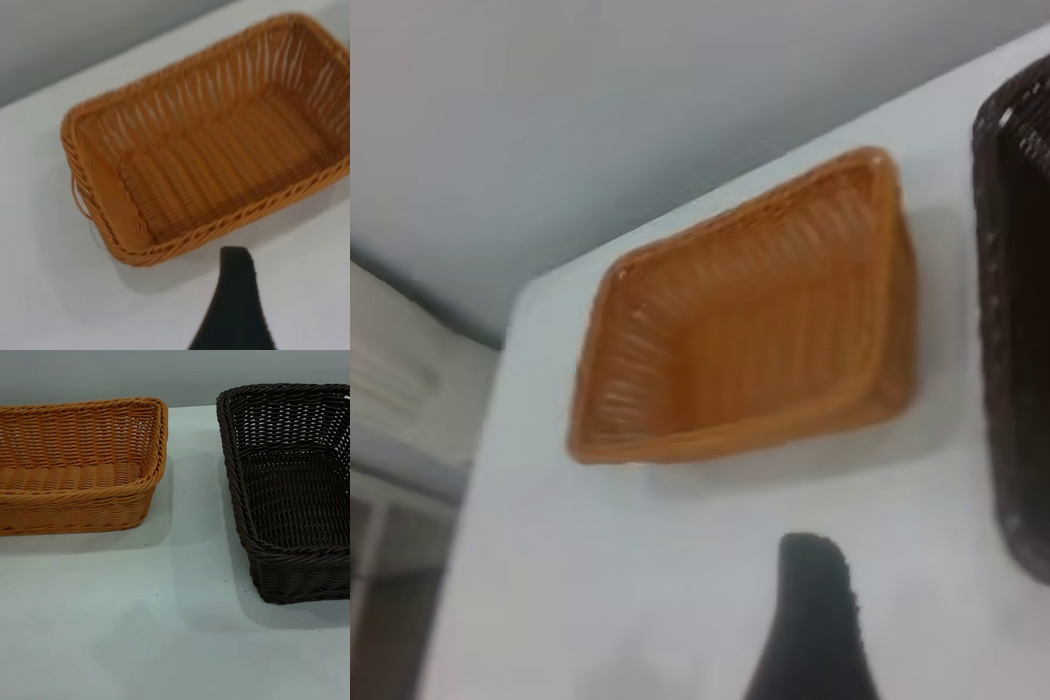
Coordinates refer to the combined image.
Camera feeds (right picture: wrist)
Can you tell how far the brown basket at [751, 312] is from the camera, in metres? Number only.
0.727
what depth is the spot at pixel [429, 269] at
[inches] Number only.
40.7
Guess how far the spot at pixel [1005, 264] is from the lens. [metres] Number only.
0.474
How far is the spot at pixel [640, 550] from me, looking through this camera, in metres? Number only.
0.713
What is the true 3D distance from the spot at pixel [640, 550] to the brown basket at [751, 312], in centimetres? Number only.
21.3
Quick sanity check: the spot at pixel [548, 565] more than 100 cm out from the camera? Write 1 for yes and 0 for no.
0
